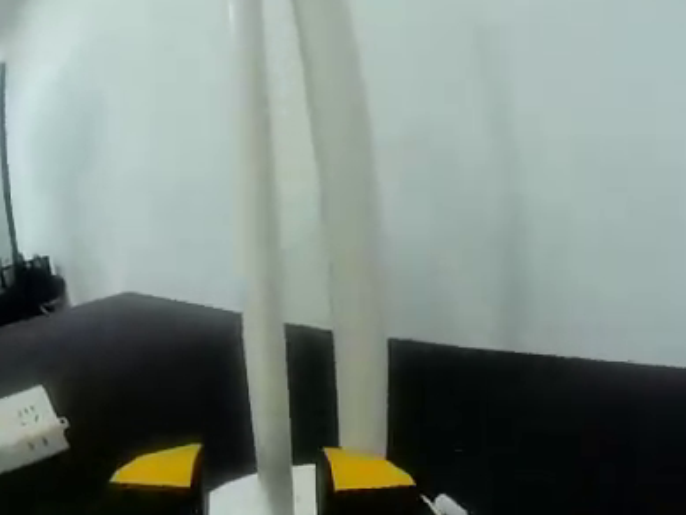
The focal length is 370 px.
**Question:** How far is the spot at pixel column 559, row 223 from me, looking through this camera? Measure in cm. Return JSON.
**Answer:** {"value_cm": 33.2}

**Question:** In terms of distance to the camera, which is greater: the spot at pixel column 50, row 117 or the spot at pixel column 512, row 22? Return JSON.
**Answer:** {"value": "spot at pixel column 50, row 117"}

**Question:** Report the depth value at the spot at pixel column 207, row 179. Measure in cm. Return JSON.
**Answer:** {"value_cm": 59.2}

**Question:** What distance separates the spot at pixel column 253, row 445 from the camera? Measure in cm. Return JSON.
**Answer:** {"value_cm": 23.8}

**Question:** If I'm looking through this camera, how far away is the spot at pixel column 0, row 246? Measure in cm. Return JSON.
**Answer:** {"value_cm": 177.1}

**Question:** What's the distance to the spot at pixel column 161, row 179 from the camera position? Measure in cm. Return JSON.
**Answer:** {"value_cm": 66.6}

